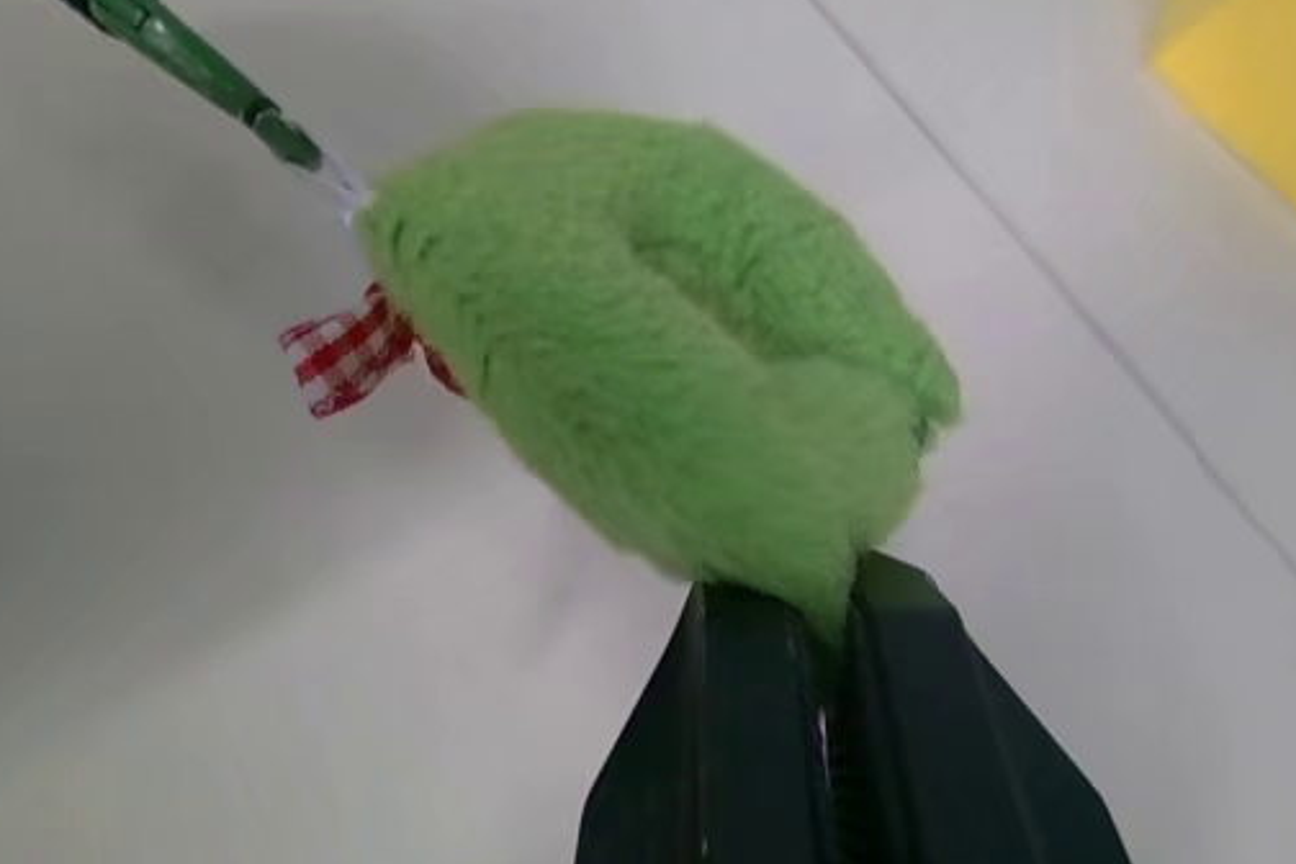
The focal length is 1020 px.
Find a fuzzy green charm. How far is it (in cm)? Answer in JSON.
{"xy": [664, 322], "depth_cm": 8.6}
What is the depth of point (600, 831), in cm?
6.5
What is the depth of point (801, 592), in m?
0.078
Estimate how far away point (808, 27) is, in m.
0.273
